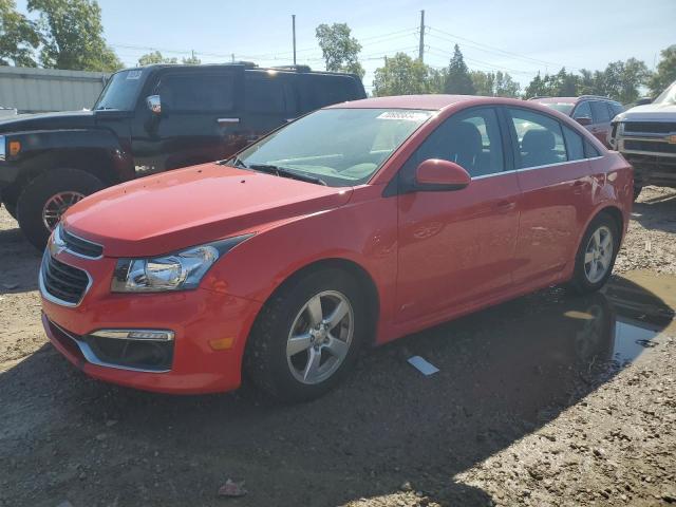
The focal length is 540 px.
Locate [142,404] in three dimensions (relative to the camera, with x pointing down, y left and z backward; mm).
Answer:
(833, 1085, -2986)

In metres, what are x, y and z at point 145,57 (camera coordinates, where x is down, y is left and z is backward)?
(-21.93, 21.58, -60.38)

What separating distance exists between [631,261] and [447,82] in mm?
74262

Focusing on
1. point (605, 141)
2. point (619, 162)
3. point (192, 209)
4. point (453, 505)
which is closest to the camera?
point (453, 505)

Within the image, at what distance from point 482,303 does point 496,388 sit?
0.72m

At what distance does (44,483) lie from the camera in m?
2.38

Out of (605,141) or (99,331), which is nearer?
(99,331)

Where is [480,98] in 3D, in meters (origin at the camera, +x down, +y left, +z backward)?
(-1.15, -1.05, -4.00)

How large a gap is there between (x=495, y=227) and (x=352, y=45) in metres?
56.2

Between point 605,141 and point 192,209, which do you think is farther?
point 605,141

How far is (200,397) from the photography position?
307 centimetres

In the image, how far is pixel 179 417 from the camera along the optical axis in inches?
113

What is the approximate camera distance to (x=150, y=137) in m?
6.29

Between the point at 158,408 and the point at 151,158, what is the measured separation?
13.4 ft

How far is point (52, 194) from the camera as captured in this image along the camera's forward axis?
579 centimetres

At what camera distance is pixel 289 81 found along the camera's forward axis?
7227 millimetres

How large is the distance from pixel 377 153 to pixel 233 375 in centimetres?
163

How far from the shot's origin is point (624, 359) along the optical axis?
12.5 ft

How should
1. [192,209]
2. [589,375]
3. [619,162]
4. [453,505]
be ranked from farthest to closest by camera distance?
[619,162] > [589,375] > [192,209] > [453,505]

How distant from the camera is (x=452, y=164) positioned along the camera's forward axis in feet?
10.6

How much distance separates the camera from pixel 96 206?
10.6 ft

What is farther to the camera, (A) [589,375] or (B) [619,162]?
(B) [619,162]

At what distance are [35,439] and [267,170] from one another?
2.06 m
